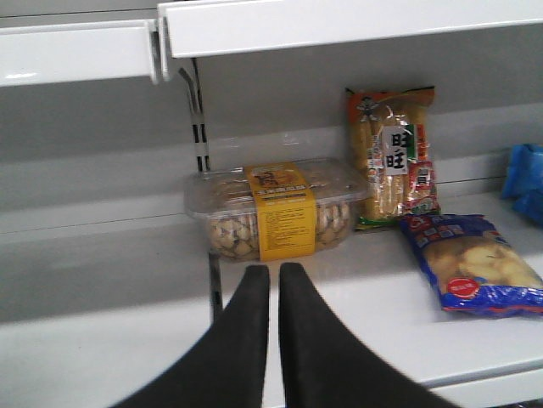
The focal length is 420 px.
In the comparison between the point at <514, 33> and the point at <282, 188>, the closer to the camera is the point at <282, 188>.
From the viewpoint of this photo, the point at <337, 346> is 7.5 cm away.
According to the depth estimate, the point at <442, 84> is 64.2 cm from the camera.
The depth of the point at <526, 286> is 41.3 cm.
